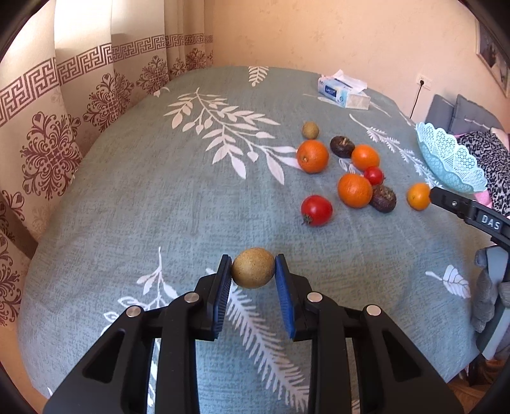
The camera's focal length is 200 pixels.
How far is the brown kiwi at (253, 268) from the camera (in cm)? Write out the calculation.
Actual size: about 2.5 cm
Opposite edges: (253, 247), (253, 289)
Apparent size = 289 - 247 = 42 px
Depth = focal length * actual size / apparent size = 200 * 2.5 / 42 = 11.9 cm
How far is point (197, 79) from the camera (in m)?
0.463
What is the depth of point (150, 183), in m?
0.200
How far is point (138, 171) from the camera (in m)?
0.208
